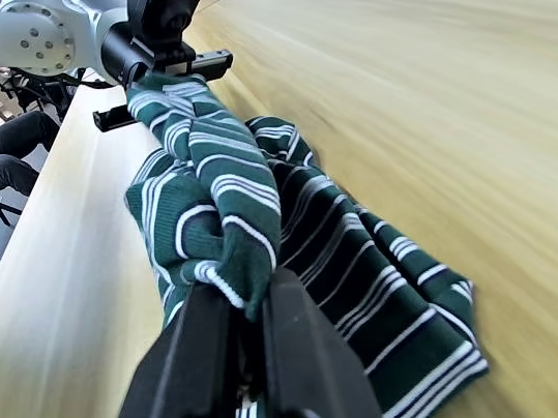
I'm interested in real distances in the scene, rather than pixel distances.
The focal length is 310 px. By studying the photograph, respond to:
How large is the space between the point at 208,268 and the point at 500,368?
11.0 centimetres

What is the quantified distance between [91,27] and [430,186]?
29.3cm

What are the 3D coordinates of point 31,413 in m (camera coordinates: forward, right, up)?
(0.163, -0.142, -0.117)

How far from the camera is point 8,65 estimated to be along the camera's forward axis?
0.884 ft

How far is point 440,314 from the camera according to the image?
0.125 m

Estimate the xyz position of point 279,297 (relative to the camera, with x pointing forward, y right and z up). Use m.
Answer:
(0.070, 0.000, -0.020)

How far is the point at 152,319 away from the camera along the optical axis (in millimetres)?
183

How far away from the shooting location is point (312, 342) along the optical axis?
61 millimetres

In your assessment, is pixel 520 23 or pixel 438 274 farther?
pixel 520 23

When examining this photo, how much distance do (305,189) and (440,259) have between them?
78 millimetres

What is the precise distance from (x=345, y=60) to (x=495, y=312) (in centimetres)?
27.0

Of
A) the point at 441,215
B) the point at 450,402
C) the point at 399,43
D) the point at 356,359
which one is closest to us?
the point at 356,359

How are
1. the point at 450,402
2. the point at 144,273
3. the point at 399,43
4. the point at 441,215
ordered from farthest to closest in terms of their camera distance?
1. the point at 399,43
2. the point at 144,273
3. the point at 441,215
4. the point at 450,402

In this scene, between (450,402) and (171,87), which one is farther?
(171,87)

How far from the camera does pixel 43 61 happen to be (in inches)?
10.86

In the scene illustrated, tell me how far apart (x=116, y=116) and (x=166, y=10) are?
107mm

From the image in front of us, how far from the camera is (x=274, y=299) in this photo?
69 mm

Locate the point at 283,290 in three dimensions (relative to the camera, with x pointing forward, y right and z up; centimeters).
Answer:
(7.2, 0.1, -1.9)

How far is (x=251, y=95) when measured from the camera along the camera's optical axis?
0.348m

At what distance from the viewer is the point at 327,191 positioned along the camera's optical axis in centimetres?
17.9

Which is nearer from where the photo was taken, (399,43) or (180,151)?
(180,151)

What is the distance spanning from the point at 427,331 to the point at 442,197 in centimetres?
8.0

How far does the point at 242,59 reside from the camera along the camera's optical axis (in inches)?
17.21
